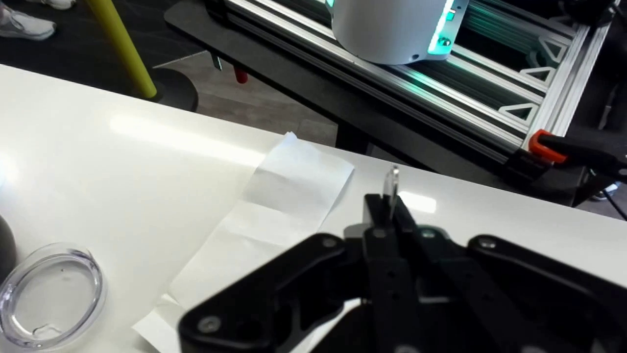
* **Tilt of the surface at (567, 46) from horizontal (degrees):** 3°
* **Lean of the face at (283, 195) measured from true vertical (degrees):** 70°
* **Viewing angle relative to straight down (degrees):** 30°
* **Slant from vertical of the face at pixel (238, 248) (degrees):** 89°
